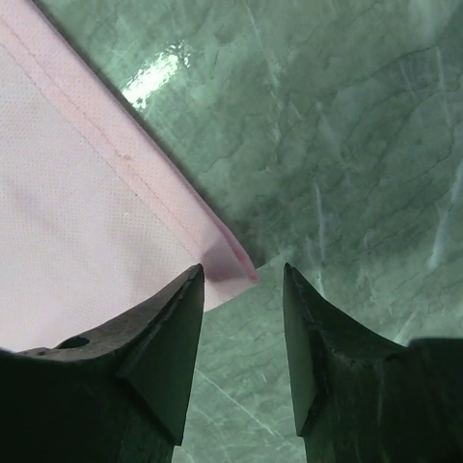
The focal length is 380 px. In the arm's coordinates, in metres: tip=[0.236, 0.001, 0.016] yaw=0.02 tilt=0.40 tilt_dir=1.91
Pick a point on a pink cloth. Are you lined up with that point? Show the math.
Pink cloth: pixel (68, 217)
Going straight down, the gripper lands at: (245, 266)
Error right in the picture ≈ -0.074 m
Error up in the picture ≈ 0.017 m
Picture right, in the arm's axes = (cos(yaw), sin(yaw)) = (cos(0.02), sin(0.02)) = (1.000, 0.020)
Picture up, in the arm's axes = (-sin(yaw), cos(yaw)) = (-0.020, 1.000)
Move = error right × picture right + error up × picture up = -0.074 × (1.000, 0.020) + 0.017 × (-0.020, 1.000) = (-0.074, 0.016) m
Target = tip + move = (0.236, 0.001) + (-0.074, 0.016) = (0.162, 0.017) m
Distance to move = √((-0.074)² + 0.016²) = 0.076 m
Lined up (within 0.02 m)? 0.076 ≥ 0.02, so no
